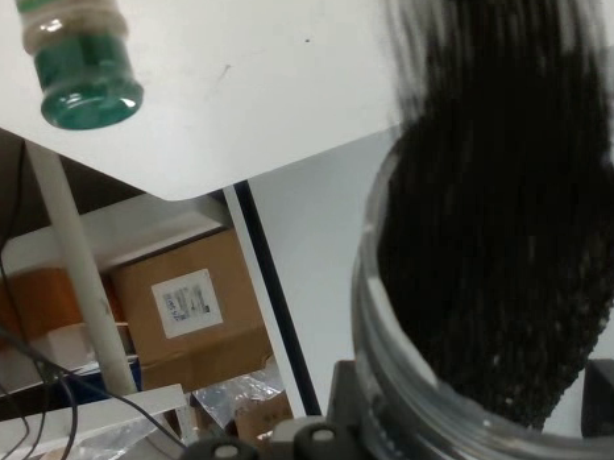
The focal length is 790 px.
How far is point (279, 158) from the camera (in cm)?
77.9
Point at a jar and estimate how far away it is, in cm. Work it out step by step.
Pixel: (74, 23)
Endpoints: (34, 61), (126, 37)
Apparent size = sqrt((126 - 34)^2 + (61 - 37)^2) = 95 px
True size ≈ 3.4 cm
Depth = focal length * true size / apparent size = 790 * 3.4 / 95 = 28.3 cm
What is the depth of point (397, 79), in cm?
66.9
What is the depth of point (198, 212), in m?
1.22
